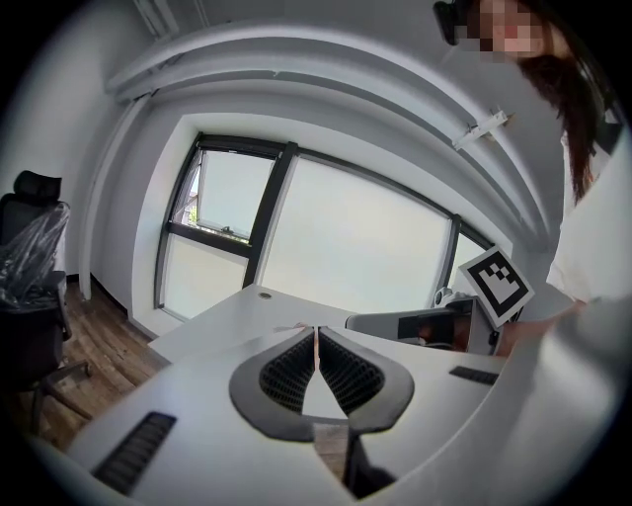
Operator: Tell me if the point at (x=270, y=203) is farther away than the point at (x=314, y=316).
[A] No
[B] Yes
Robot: B
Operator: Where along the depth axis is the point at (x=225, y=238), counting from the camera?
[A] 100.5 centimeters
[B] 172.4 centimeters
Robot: A
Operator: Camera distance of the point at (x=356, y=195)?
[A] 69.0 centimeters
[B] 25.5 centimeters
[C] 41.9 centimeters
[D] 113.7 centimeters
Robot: D
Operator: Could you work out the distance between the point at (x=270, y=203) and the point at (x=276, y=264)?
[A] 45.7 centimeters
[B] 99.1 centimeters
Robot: A
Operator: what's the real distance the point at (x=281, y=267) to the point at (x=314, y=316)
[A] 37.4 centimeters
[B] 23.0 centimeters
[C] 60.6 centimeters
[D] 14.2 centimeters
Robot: C
